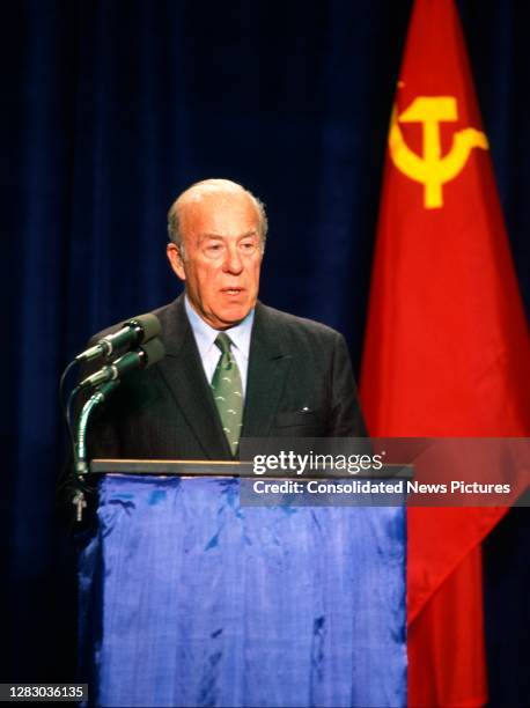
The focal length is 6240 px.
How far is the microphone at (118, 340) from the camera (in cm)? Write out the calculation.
Edges: (78, 361), (159, 321)
Actual span across the line of sight: about 13.7 cm
Span in pixels = sqrt((159 - 78)^2 + (361 - 321)^2) = 90 px
Distance from the camera = focal length * actual span / span in pixels = 6240 * 13.7 / 90 = 949.9 cm
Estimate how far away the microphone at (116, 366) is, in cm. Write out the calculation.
Edges: (80, 386), (163, 345)
Actual span across the line of sight: about 14.0 cm
Span in pixels = sqrt((163 - 80)^2 + (386 - 345)^2) = 93 px
Distance from the camera = focal length * actual span / span in pixels = 6240 * 14.0 / 93 = 939.4 cm
